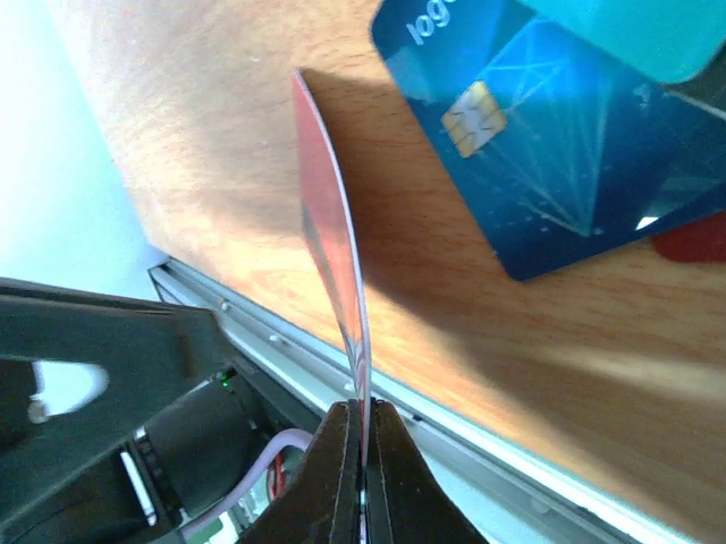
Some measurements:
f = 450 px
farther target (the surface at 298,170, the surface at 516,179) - the surface at 298,170
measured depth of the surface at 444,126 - 3.0 in
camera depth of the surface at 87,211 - 19.0 in
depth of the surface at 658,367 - 2.5 in
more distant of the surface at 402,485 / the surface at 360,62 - the surface at 360,62
